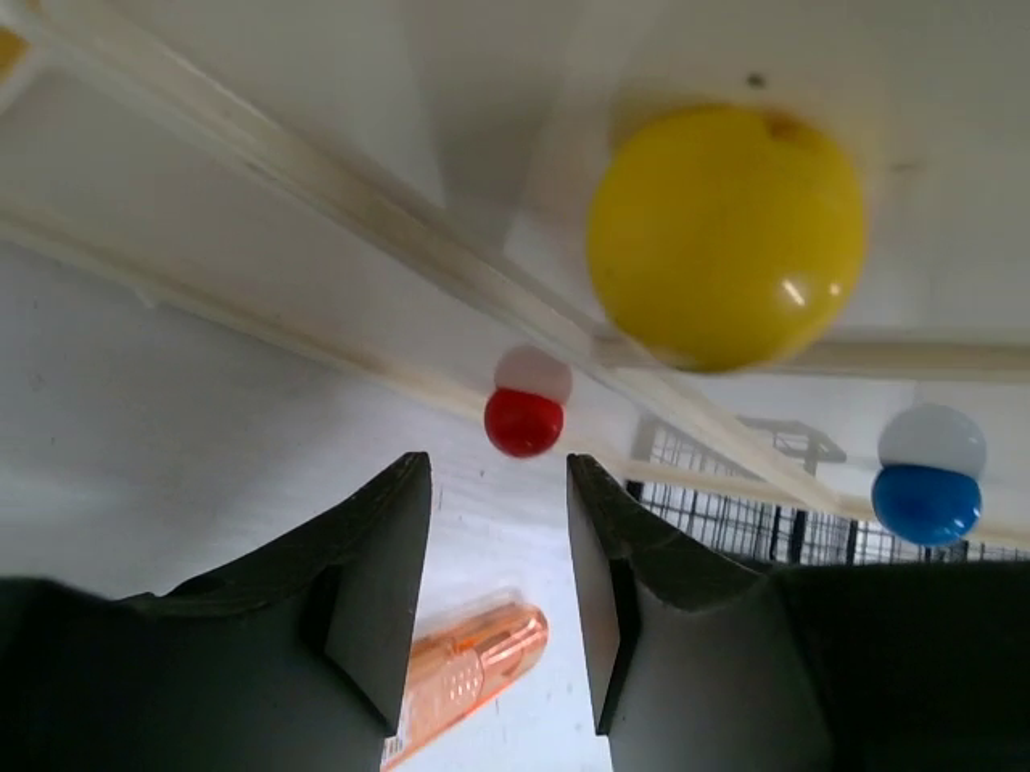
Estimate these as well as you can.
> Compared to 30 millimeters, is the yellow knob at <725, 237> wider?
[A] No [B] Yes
[A] No
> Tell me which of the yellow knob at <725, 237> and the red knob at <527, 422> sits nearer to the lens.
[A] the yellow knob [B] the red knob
[A] the yellow knob
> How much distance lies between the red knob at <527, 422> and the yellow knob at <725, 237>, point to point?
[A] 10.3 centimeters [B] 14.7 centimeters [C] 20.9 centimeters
[A] 10.3 centimeters
